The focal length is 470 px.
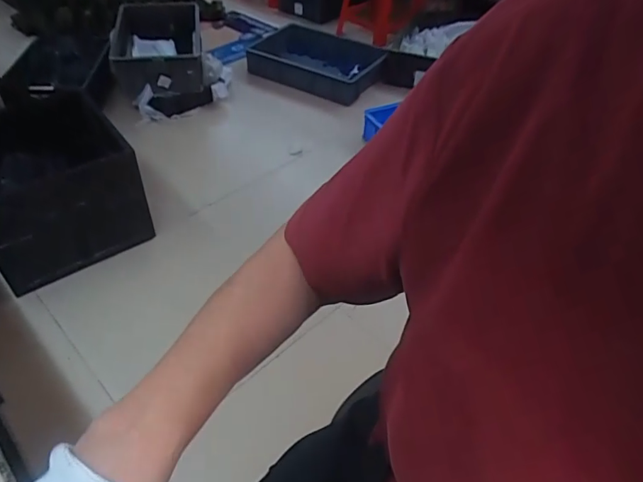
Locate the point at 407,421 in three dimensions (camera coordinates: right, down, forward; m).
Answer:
(0.047, 0.099, 0.264)

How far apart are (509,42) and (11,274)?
1363 mm

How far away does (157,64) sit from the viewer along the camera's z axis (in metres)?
1.73

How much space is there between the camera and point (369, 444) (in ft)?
1.25

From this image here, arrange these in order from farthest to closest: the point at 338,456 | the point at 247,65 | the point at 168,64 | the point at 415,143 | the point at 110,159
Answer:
1. the point at 247,65
2. the point at 168,64
3. the point at 110,159
4. the point at 338,456
5. the point at 415,143

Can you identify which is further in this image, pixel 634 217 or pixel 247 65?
pixel 247 65

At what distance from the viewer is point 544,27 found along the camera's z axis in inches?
7.99

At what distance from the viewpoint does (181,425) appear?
0.852ft

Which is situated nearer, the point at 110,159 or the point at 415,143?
the point at 415,143

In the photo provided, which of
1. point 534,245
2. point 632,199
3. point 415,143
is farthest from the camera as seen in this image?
point 415,143

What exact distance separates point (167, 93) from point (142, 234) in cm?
73.5

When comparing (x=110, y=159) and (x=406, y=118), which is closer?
(x=406, y=118)

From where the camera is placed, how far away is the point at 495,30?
0.23 metres

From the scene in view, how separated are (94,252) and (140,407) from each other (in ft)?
4.04

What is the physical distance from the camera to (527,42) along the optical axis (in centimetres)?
20.7

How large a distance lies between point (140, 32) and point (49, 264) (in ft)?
4.26

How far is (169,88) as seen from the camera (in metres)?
1.85

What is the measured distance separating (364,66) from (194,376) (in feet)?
7.60

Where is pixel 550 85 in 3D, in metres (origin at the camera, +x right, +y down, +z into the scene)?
(0.093, -0.064, 0.202)

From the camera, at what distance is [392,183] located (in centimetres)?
28.2

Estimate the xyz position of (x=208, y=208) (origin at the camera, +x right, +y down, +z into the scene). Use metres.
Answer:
(-0.381, -0.111, 1.567)

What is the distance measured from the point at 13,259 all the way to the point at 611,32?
136.5 cm

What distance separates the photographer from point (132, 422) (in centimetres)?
24.8
